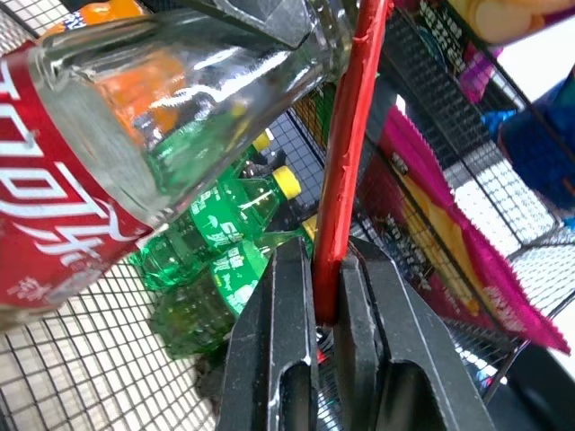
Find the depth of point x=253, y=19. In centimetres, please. The camera is 8.0 centimetres from point x=253, y=19.
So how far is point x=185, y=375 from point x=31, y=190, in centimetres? About 22.6 centimetres apart.
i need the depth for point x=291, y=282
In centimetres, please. Close to 7.4 centimetres.
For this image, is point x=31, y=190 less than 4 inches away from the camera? Yes.
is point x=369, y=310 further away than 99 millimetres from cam No.
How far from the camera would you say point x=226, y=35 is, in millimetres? Approximately 86 millimetres.
